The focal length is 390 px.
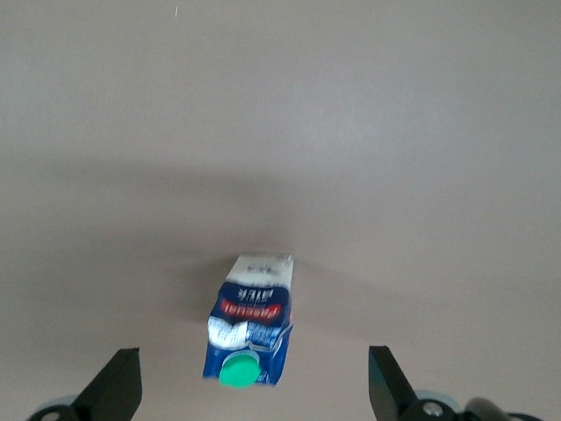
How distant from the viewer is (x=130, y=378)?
13.9 centimetres

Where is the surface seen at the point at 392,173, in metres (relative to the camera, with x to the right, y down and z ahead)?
(0.146, -0.048, 0.504)

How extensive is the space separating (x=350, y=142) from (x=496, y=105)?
0.19 meters

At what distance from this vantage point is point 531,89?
48.5 cm

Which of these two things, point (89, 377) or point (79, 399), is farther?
point (89, 377)

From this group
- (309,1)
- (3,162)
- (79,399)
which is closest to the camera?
(79,399)

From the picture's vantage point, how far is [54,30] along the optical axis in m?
0.48

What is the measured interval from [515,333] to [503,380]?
0.07 meters

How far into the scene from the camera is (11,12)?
0.48 m

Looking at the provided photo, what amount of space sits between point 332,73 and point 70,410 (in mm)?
459

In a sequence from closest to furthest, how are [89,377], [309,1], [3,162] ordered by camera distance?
[309,1], [3,162], [89,377]

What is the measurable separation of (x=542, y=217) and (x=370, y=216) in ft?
0.76

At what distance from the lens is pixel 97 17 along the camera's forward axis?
47.7 cm

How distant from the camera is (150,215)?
0.52m

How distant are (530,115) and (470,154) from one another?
88mm

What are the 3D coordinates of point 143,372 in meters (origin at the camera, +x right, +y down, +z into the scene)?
(-0.198, 0.234, 0.554)

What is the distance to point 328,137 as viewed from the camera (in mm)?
498

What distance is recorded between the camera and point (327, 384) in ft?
1.82

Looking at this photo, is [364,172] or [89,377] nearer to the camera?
[364,172]

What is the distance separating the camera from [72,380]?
0.56 meters

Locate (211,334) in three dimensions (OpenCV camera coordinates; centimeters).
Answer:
(-5.9, 10.6, 32.8)

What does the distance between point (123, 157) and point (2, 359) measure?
0.35 metres
